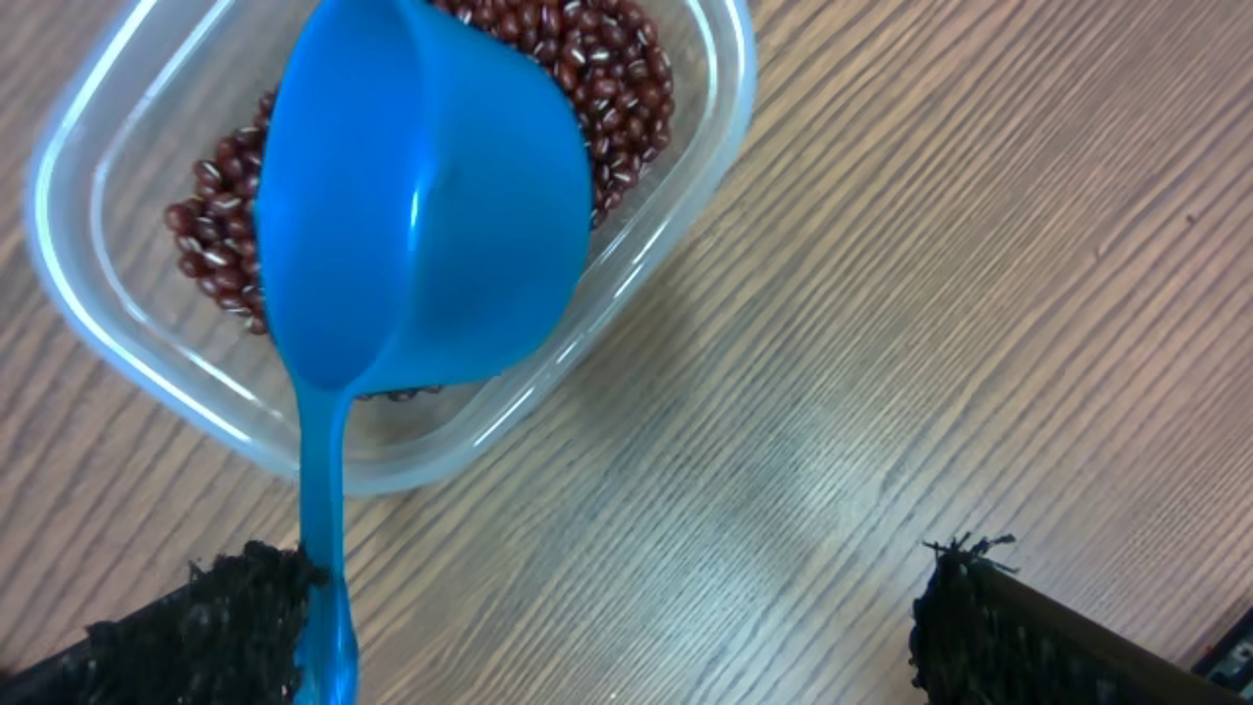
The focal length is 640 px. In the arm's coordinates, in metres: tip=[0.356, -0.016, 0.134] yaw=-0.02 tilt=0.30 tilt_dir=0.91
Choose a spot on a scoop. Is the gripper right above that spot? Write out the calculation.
Scoop: at (423, 198)
Spot straight below the gripper: (552, 374)
Gap right in the picture ≈ -0.030 m
Gap up in the picture ≈ 0.056 m
Picture right, in the arm's axes = (cos(yaw), sin(yaw)) = (cos(-0.02), sin(-0.02)) = (1.000, -0.020)
Picture up, in the arm's axes = (-sin(yaw), cos(yaw)) = (0.020, 1.000)
Move = gap right · picture right + gap up · picture up = -0.030 · (1.000, -0.020) + 0.056 · (0.020, 1.000) = (-0.029, 0.057) m
New position = tip + move = (0.356, -0.016) + (-0.029, 0.057) = (0.327, 0.041) m
Distance to move = √((-0.029)² + 0.057²) = 0.064 m
Lined up (within 0.02 m)? 0.064 ≥ 0.02, so no
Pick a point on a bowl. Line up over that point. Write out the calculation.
Bowl: at (220, 40)
Spot straight below the gripper: (552, 374)
Gap right in the picture ≈ -0.101 m
Gap up in the picture ≈ 0.108 m
Picture right, in the arm's axes = (cos(yaw), sin(yaw)) = (cos(-0.02), sin(-0.02)) = (1.000, -0.020)
Picture up, in the arm's axes = (-sin(yaw), cos(yaw)) = (0.020, 1.000)
Move = gap right · picture right + gap up · picture up = -0.101 · (1.000, -0.020) + 0.108 · (0.020, 1.000) = (-0.099, 0.110) m
New position = tip + move = (0.356, -0.016) + (-0.099, 0.110) = (0.257, 0.094) m
Distance to move = √((-0.099)² + 0.110²) = 0.148 m
Lined up to begin with (within 0.02 m)? 0.148 ≥ 0.02, so no
